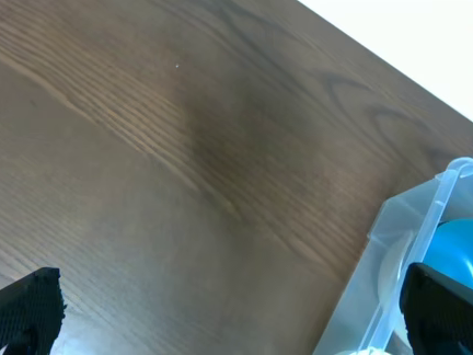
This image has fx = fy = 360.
Looking at the gripper, is the container at <466, 194> off to its left or its right?
Right.
Is the gripper going to be short of the container at <466, 194> even after moving 18 cm in the direction it points?
Yes.
